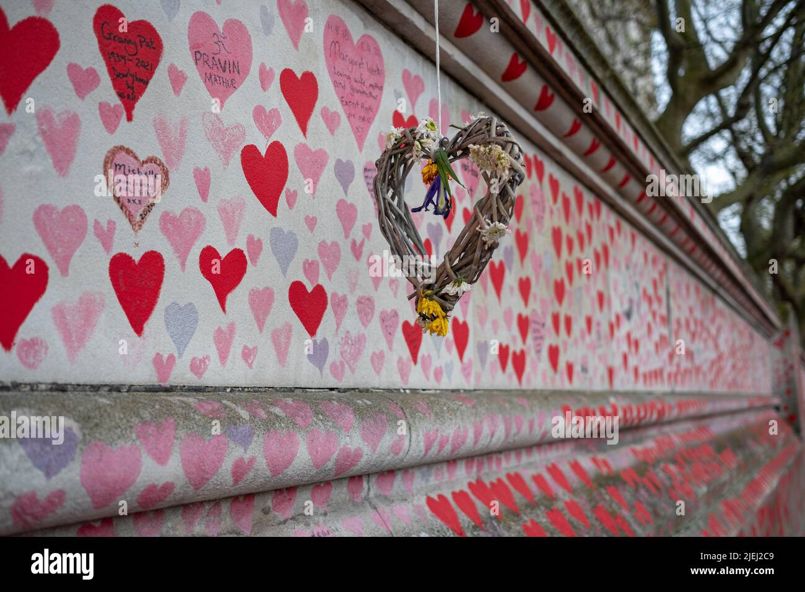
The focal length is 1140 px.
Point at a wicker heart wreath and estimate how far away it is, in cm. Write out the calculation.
Location: (439, 176)
Edge pixels: (427, 329), (479, 114)
Span in the image = √((479 - 427)² + (329 - 114)²) = 221 px
Real span ≈ 25.2 cm
Distance = focal length · real span / span in the image = 1140 · 25.2 / 221 = 130.0 cm
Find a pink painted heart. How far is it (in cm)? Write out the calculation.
Location: (357, 72)
Edge pixels: (340, 18), (362, 148)
Span in the image = √((362 - 340)² + (148 - 18)²) = 132 px
Real span ≈ 17.9 cm
Distance = focal length · real span / span in the image = 1140 · 17.9 / 132 = 154.6 cm
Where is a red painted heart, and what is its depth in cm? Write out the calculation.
Location: (127, 55)
Edge pixels: (110, 4), (133, 117)
Span in the image = √((133 - 110)² + (117 - 4)²) = 115 px
Real span ≈ 11.8 cm
Distance = focal length · real span / span in the image = 1140 · 11.8 / 115 = 117.0 cm
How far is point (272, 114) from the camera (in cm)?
136.1
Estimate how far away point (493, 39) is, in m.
1.823
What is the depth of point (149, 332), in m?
1.168
